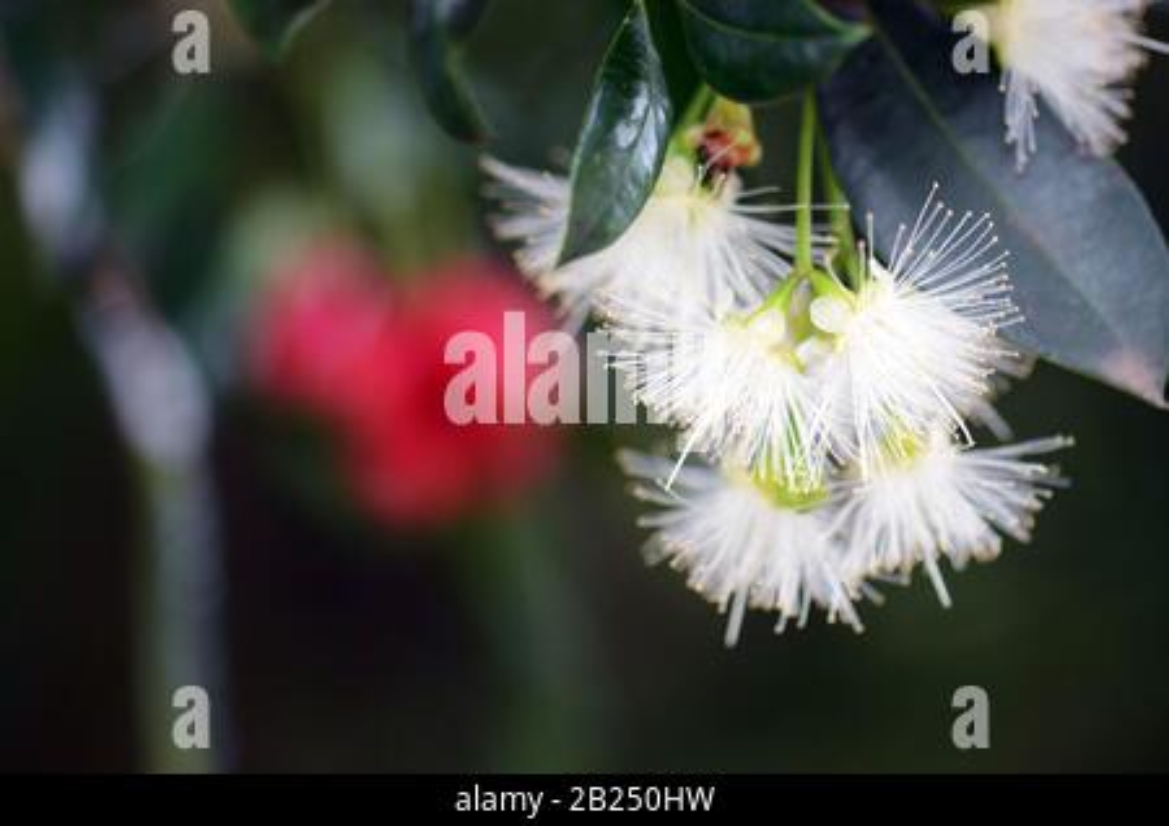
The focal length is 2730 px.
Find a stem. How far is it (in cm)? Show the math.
Location: (806, 185)
Endpoints: (801, 274), (809, 89)
Span in pixels = √((809 - 801)² + (274 - 89)²) = 185 px
Physical span ≈ 2.3 cm
Distance from the camera = focal length × physical span / span in pixels = 2730 × 2.3 / 185 = 33.9 cm
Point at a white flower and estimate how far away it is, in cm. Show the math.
Location: (653, 245)
Endpoints: (494, 229), (791, 248)
Span in pixels = √((791 - 494)² + (248 - 229)²) = 298 px
Physical span ≈ 3.8 cm
Distance from the camera = focal length × physical span / span in pixels = 2730 × 3.8 / 298 = 34.8 cm
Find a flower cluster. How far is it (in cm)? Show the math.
Location: (798, 385)
Endpoints: (492, 162), (996, 551)
Span in pixels = √((996 - 492)² + (551 - 162)²) = 637 px
Physical span ≈ 8.0 cm
Distance from the camera = focal length × physical span / span in pixels = 2730 × 8.0 / 637 = 34.3 cm
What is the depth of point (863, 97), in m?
0.35
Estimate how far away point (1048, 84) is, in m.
0.34
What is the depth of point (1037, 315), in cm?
33.6
